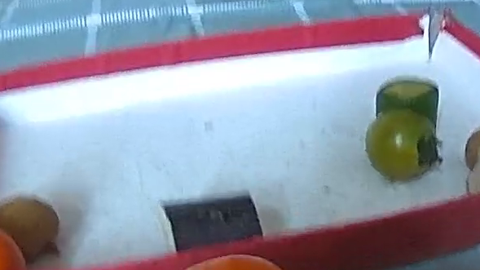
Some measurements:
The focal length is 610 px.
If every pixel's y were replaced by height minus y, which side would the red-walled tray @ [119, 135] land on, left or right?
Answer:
left
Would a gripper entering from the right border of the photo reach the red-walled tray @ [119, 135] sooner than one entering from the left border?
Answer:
no
